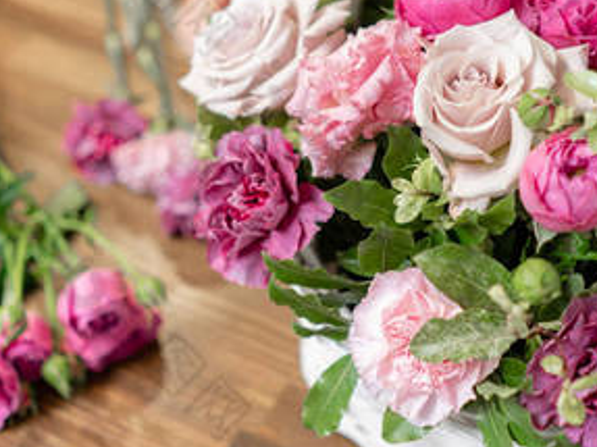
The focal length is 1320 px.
* **the white flower at [485, 102] grip opening (centimeters):** 6.3
